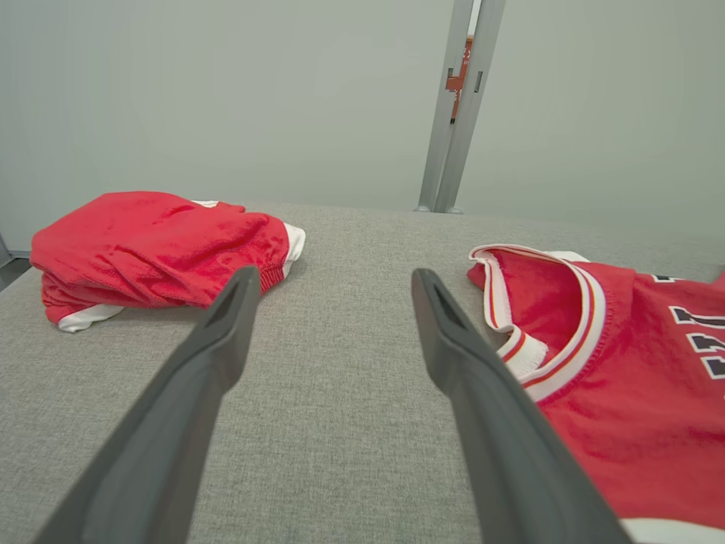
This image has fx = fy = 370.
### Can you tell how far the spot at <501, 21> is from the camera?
I'd estimate 60.2 centimetres.

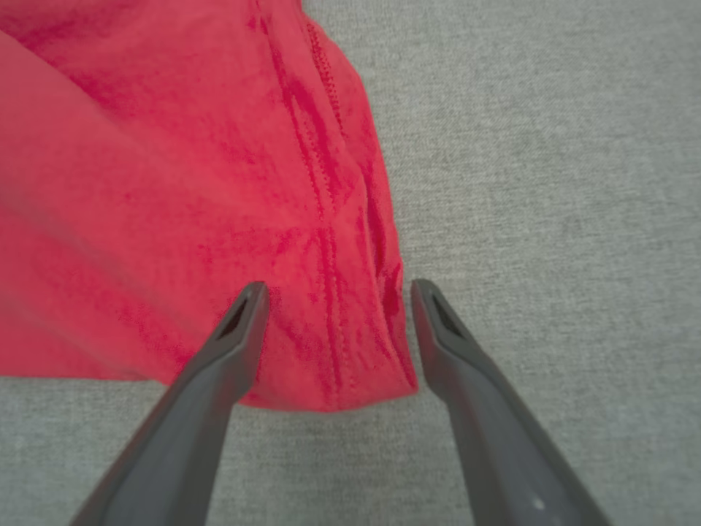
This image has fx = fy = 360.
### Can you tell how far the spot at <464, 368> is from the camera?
I'd estimate 7.8 centimetres.

